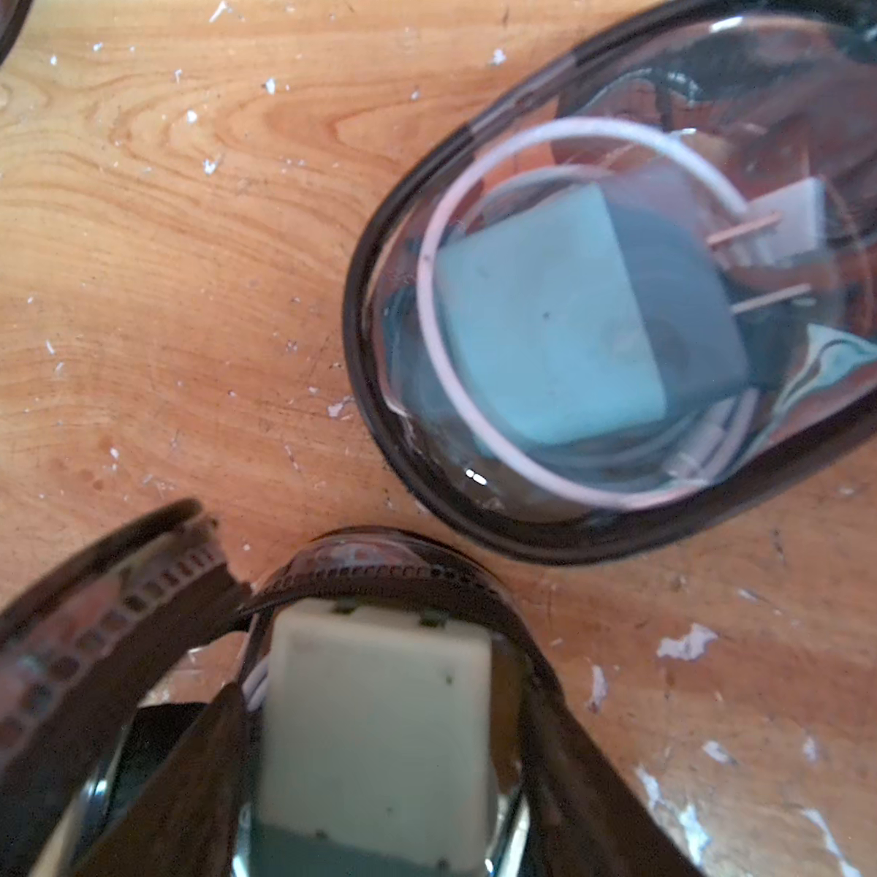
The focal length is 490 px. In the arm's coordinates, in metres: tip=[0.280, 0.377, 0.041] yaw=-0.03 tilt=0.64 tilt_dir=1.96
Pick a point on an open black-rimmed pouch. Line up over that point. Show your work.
Open black-rimmed pouch: pixel (80, 667)
Where the gripper would land: (389, 707)
Offset right in the picture ≈ -0.027 m
Offset up in the picture ≈ 0.018 m
Picture right, in the arm's axes = (cos(yaw), sin(yaw)) = (cos(-0.03), sin(-0.03)) = (1.000, -0.030)
Picture up, in the arm's axes = (-sin(yaw), cos(yaw)) = (0.030, 1.000)
Move = offset right × picture right + offset up × picture up = -0.027 × (1.000, -0.030) + 0.018 × (0.030, 1.000) = (-0.026, 0.019) m
Goal = tip + move = (0.280, 0.377) + (-0.026, 0.019) = (0.254, 0.396) m
Distance to move = √((-0.026)² + 0.019²) = 0.032 m
Lined up already (within 0.02 m)? 0.032 ≥ 0.02, so no
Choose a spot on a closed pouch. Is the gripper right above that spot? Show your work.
Closed pouch: pixel (688, 267)
Where the gripper would land: (389, 707)
Offset right in the picture ≈ 0.053 m
Offset up in the picture ≈ 0.074 m
Picture right, in the arm's axes = (cos(yaw), sin(yaw)) = (cos(-0.03), sin(-0.03)) = (1.000, -0.030)
Picture up, in the arm's axes = (-sin(yaw), cos(yaw)) = (0.030, 1.000)
Move = offset right × picture right + offset up × picture up = 0.053 × (1.000, -0.030) + 0.074 × (0.030, 1.000) = (0.055, 0.072) m
Goal = tip + move = (0.280, 0.377) + (0.055, 0.072) = (0.335, 0.449) m
Distance to move = √(0.055² + 0.072²) = 0.091 m
Lined up (within 0.02 m)? 0.091 ≥ 0.02, so no
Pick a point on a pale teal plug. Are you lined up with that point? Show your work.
Pale teal plug: pixel (375, 723)
Where the gripper would land: (389, 707)
Offset right in the picture ≈ 0.002 m
Offset up in the picture ≈ 0.004 m
Picture right, in the arm's axes = (cos(yaw), sin(yaw)) = (cos(-0.03), sin(-0.03)) = (1.000, -0.030)
Picture up, in the arm's axes = (-sin(yaw), cos(yaw)) = (0.030, 1.000)
Move = offset right × picture right + offset up × picture up = 0.002 × (1.000, -0.030) + 0.004 × (0.030, 1.000) = (0.002, 0.004) m
Goal = tip + move = (0.280, 0.377) + (0.002, 0.004) = (0.282, 0.381) m
Distance to move = √(0.002² + 0.004²) = 0.004 m
Lined up (within 0.02 m)? 0.004 < 0.02, so yes
